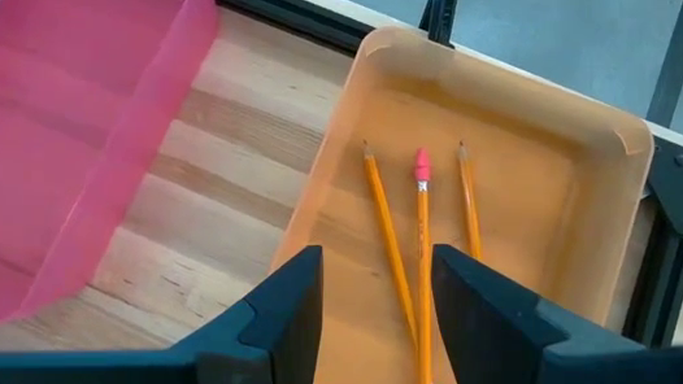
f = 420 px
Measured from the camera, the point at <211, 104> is 31.9 cm away.
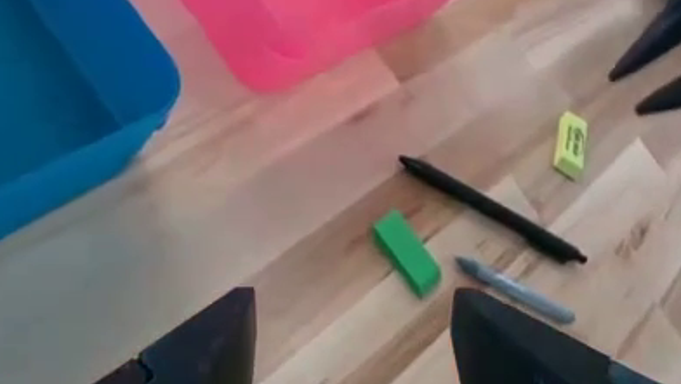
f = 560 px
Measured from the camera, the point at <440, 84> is 38.6 cm away.
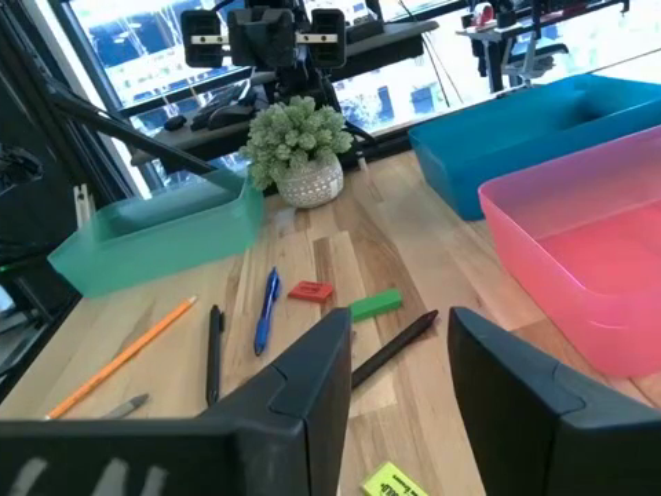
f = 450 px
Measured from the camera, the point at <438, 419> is 26.7 cm away.
